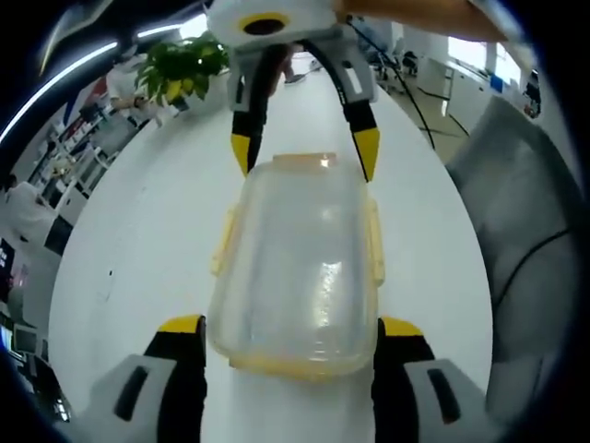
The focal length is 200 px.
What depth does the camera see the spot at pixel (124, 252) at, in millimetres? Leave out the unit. 260
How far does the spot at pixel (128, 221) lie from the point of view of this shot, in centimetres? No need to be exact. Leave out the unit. 31
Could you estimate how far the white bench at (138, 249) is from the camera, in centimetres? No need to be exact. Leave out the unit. 25
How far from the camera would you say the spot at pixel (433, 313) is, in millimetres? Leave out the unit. 141
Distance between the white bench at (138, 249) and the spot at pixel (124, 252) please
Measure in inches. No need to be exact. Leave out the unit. 2
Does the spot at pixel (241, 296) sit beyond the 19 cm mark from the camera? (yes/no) no
